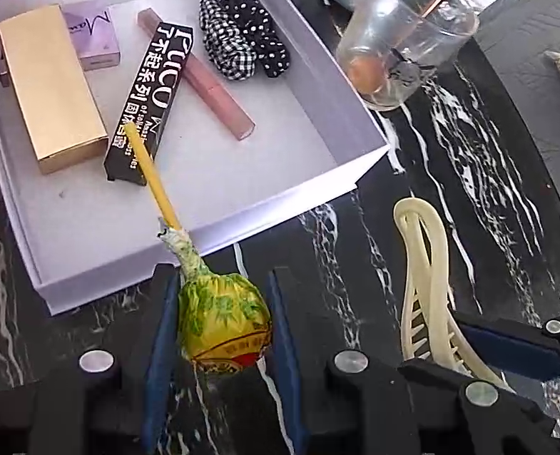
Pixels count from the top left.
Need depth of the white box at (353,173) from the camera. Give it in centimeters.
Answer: 28.0 centimeters
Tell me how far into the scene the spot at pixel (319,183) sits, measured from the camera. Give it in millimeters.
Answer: 259 millimeters
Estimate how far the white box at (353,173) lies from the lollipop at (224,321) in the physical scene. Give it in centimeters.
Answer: 19.2 centimeters
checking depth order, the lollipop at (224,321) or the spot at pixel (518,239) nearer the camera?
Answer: the lollipop at (224,321)
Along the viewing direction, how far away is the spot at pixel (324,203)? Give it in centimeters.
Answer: 31.1 centimeters
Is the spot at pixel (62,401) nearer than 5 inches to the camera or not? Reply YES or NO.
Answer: YES
